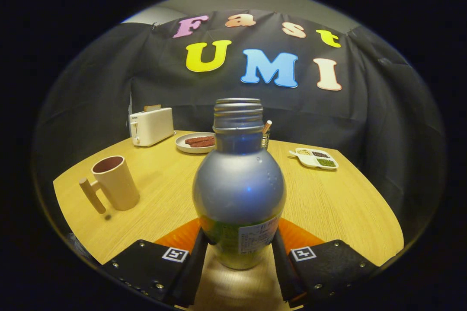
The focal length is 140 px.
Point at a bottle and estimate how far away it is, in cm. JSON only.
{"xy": [238, 190], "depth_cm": 7.0}
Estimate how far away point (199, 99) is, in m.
0.77
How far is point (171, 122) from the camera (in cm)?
64.9
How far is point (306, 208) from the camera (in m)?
0.25
